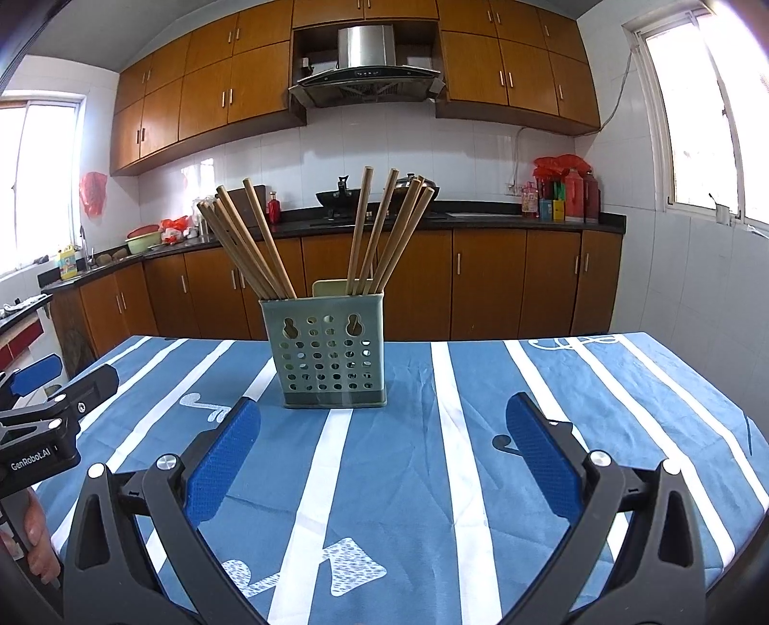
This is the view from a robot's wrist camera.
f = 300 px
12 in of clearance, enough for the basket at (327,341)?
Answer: yes
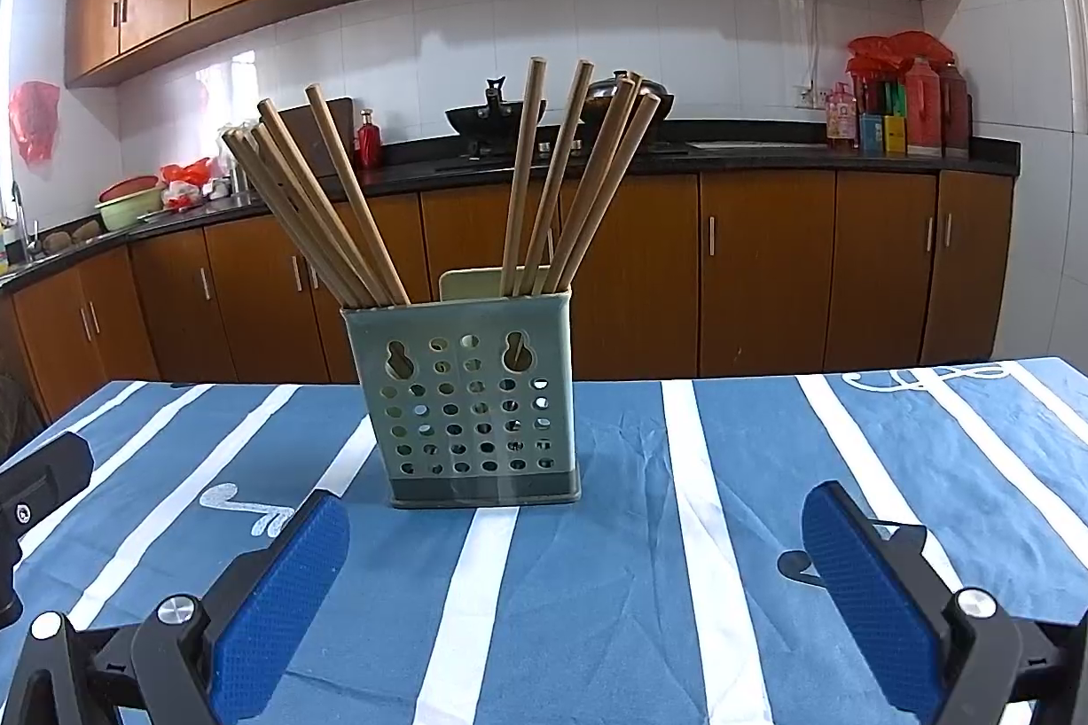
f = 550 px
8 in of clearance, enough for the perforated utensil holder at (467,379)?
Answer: yes
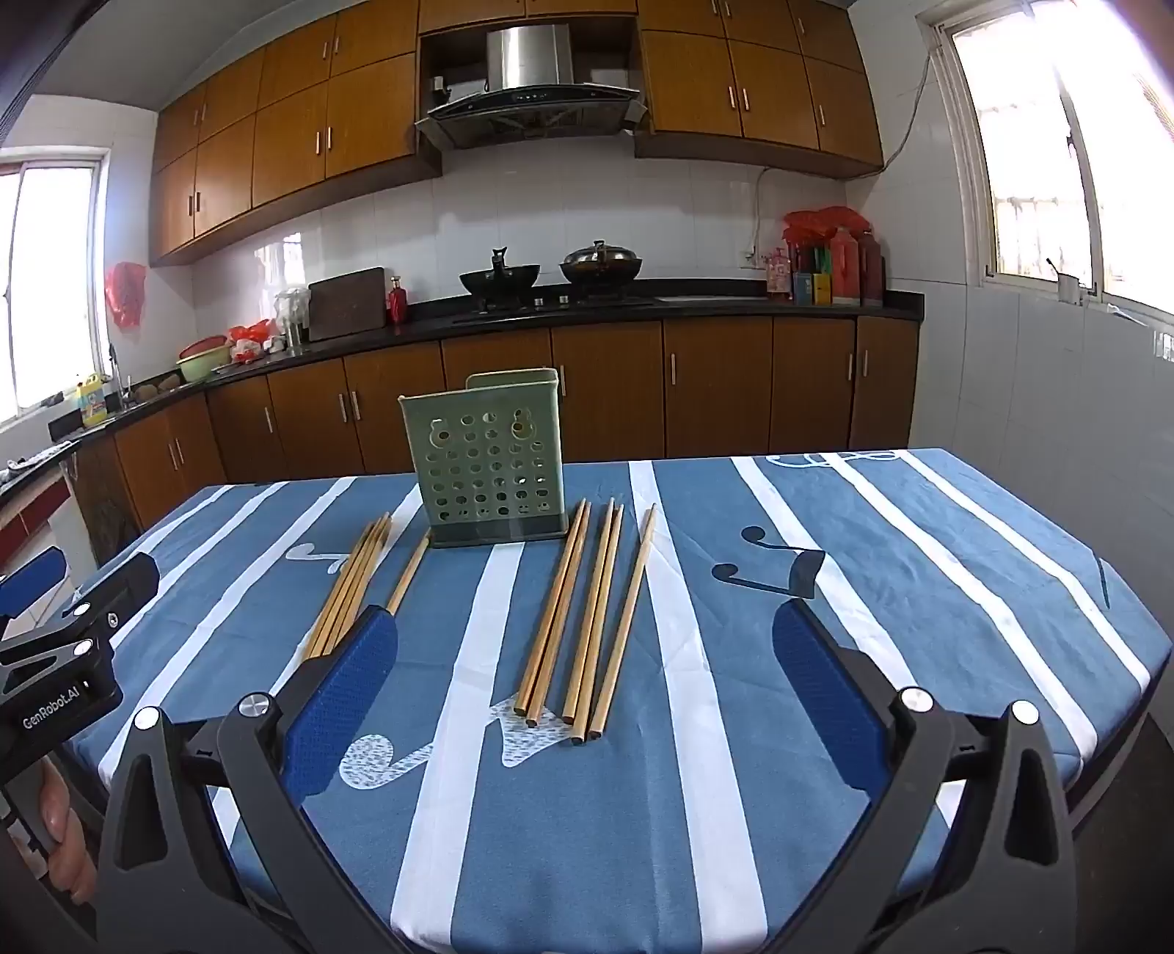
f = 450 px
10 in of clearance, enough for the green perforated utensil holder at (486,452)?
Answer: yes
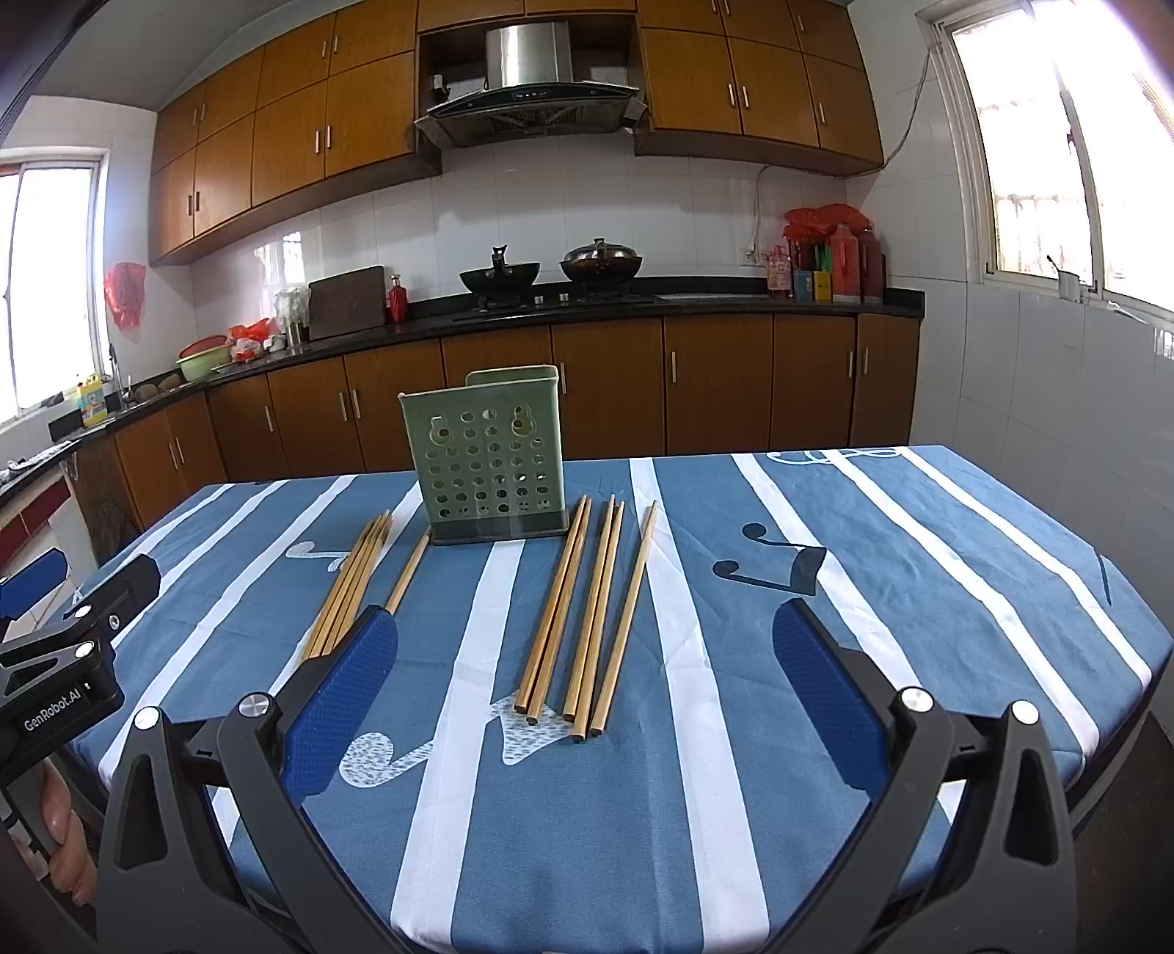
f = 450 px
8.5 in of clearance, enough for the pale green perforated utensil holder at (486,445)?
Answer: yes
